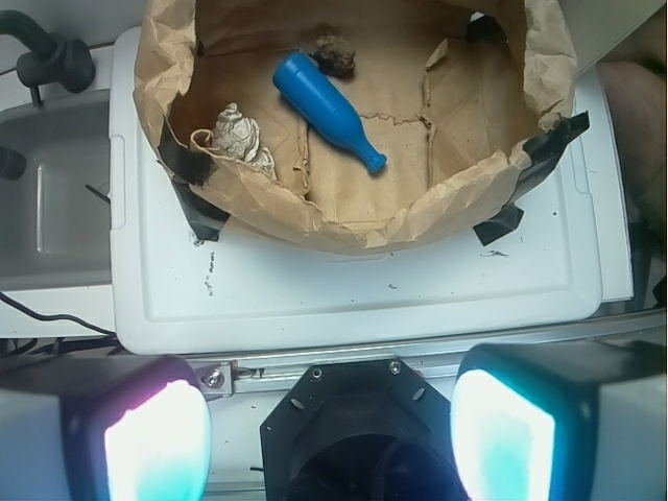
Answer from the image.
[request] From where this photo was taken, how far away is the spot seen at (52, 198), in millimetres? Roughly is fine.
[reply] 292 millimetres
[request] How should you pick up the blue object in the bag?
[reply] Grip it around its wide body
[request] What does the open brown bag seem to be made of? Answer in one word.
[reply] Paper
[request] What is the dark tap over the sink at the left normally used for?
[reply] Running water into the sink
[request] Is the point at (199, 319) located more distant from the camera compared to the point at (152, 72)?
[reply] yes
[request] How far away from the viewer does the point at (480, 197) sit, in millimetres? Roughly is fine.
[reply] 168 millimetres
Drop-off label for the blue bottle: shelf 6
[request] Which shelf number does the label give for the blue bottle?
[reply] The label says the blue bottle goes on shelf 6.
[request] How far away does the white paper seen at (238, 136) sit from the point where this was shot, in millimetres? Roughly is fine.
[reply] 242 millimetres
